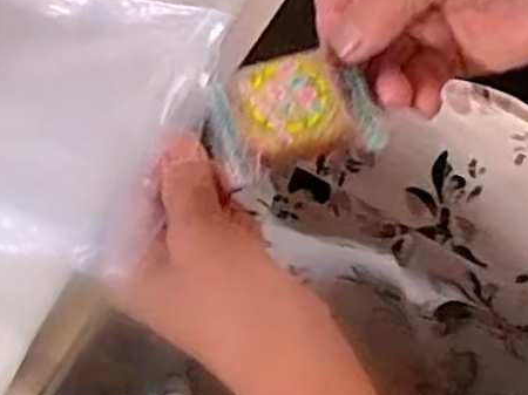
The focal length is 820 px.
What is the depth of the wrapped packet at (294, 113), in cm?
31.3
